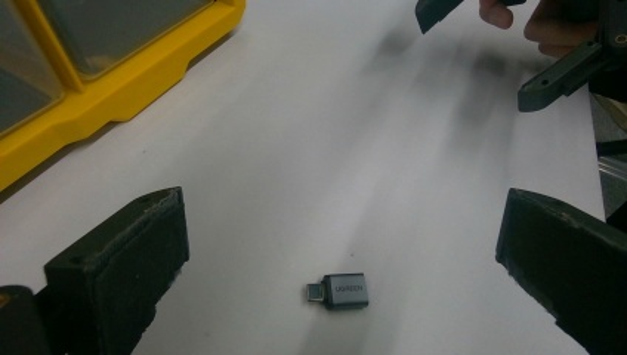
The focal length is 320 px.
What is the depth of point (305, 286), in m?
0.15
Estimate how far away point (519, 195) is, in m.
0.08
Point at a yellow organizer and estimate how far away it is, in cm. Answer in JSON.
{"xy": [92, 88], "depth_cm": 16.6}
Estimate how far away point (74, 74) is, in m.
0.15
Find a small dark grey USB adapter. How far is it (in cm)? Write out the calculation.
Location: (340, 292)
Endpoints: (306, 291), (365, 291)
Apparent size = 365 − 306 = 59 px
Real size ≈ 2.7 cm
Distance from the camera = focal length × real size ÷ apparent size = 320 × 2.7 ÷ 59 = 14.6 cm
